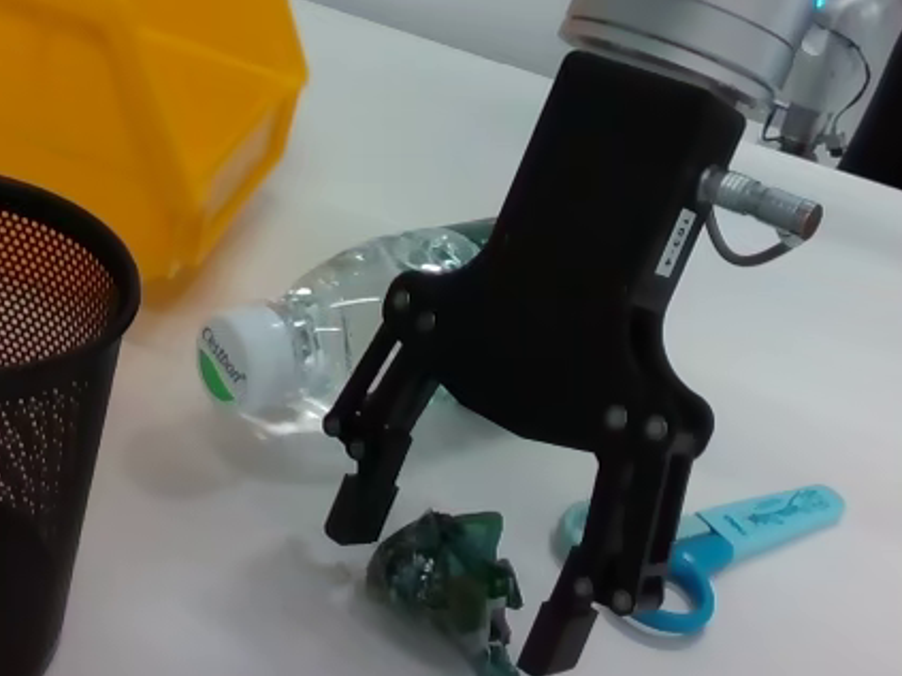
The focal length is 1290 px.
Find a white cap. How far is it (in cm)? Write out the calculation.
Position in the image: (246, 346)
Endpoints: (240, 307), (254, 415)
Span in the image = √((254 - 240)² + (415 - 307)²) = 109 px
True span ≈ 3.3 cm
Depth = focal length · true span / span in the image = 1290 · 3.3 / 109 = 39.1 cm
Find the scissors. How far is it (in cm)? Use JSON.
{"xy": [715, 538], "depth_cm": 40.9}
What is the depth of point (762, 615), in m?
0.397
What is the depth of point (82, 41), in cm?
39.5
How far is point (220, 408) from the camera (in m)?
0.420
